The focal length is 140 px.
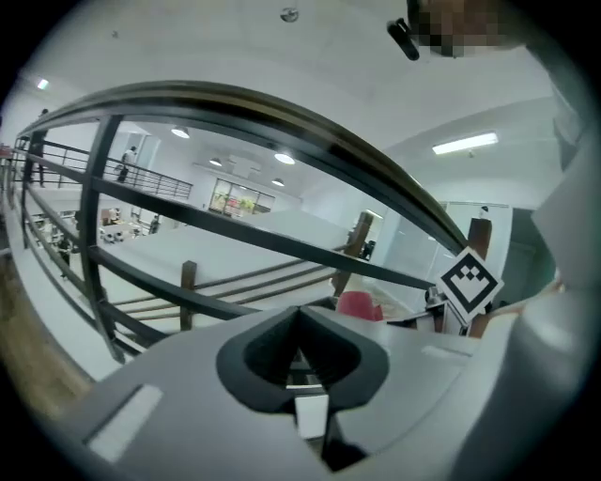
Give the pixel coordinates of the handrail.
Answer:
(310,127)

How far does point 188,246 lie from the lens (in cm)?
147.6

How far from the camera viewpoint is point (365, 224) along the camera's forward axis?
67.05 inches

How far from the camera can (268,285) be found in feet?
5.46

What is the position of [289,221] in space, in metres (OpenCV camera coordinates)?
(-0.095, -0.231, 1.638)

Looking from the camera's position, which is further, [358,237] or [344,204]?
[344,204]

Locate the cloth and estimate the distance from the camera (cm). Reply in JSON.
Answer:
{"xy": [357, 305], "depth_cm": 19.3}

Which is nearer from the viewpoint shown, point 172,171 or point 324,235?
point 324,235

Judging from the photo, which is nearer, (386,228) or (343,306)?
(343,306)

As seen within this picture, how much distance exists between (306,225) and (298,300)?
96.0 centimetres

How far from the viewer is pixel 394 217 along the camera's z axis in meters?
3.07

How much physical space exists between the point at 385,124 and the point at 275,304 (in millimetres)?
2789

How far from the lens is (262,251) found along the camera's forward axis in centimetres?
162.8

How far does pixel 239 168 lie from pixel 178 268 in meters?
4.80

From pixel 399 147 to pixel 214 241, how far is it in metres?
2.38

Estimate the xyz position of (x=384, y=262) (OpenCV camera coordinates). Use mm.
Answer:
(2152, 535, 3201)

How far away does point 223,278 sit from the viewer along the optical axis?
1.59 meters

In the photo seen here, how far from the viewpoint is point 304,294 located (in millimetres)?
1776

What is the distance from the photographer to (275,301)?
172.7cm
